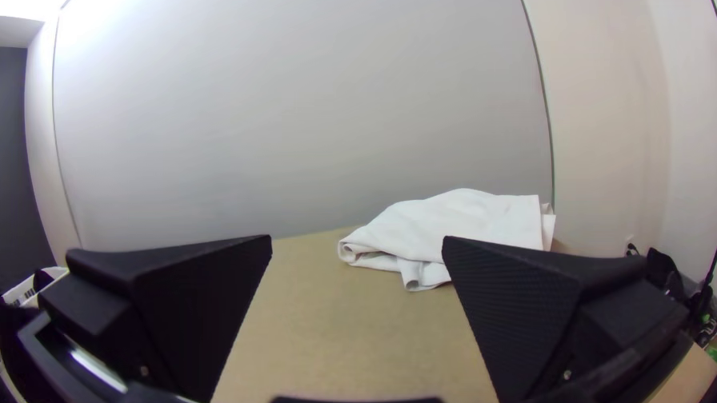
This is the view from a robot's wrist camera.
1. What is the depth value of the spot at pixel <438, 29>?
0.56 meters
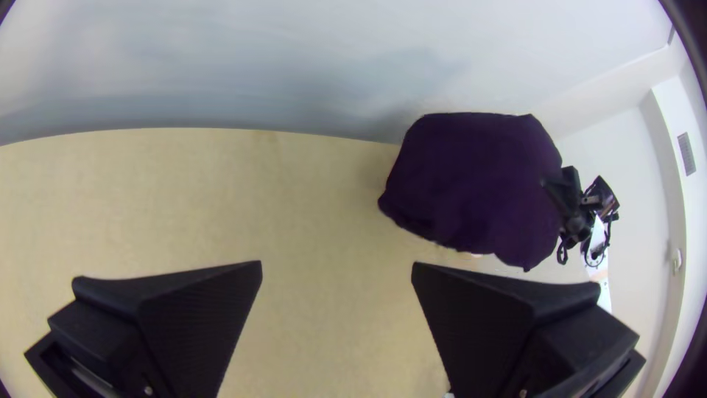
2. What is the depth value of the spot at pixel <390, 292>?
0.45 meters
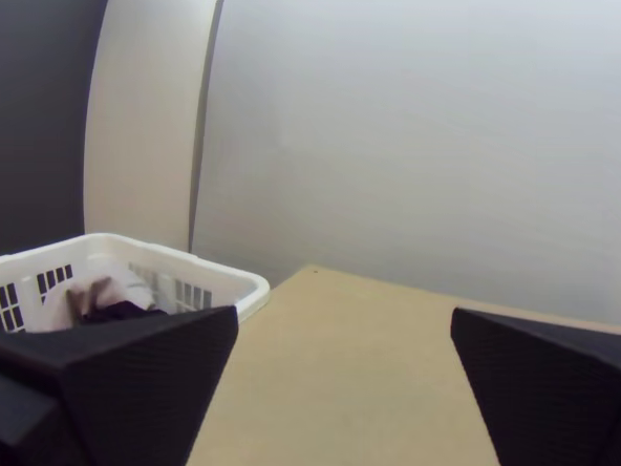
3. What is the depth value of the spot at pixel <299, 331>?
0.35 meters
